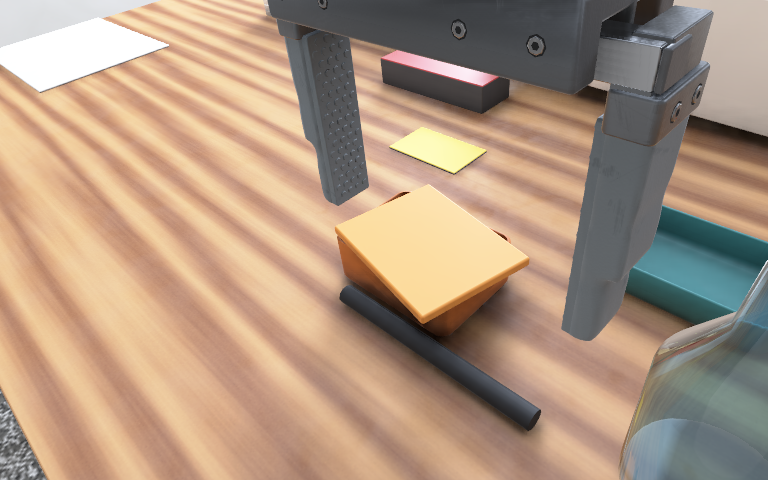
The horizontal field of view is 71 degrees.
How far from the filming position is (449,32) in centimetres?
12.8

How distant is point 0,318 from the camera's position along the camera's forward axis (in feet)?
1.571

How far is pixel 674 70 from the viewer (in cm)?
10.9

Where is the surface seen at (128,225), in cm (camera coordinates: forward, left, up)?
(57.1, 27.2, 1.5)

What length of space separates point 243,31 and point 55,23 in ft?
5.156

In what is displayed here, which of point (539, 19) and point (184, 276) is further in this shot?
point (184, 276)

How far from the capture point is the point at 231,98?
80.1cm

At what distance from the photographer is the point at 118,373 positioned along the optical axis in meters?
0.417

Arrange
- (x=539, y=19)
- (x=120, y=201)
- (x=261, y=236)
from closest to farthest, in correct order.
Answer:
(x=539, y=19), (x=261, y=236), (x=120, y=201)

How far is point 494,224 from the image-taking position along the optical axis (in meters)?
0.512

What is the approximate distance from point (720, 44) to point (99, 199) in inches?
27.12

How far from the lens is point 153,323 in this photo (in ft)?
1.493

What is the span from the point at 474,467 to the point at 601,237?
237mm

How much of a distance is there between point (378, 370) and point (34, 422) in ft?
0.829

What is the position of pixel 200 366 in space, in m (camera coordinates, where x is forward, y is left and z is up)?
(0.414, 0.142, -0.098)

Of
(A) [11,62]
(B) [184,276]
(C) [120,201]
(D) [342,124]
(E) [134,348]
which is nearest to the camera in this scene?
(D) [342,124]

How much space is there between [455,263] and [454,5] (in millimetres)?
286

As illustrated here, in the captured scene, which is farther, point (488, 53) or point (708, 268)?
point (708, 268)

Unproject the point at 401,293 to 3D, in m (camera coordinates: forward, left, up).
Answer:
(0.379, -0.012, -0.038)

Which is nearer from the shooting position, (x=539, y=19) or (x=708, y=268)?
(x=539, y=19)

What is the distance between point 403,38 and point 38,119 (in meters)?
0.864

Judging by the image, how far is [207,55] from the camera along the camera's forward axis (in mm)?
956

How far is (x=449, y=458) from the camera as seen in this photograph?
33.8 centimetres
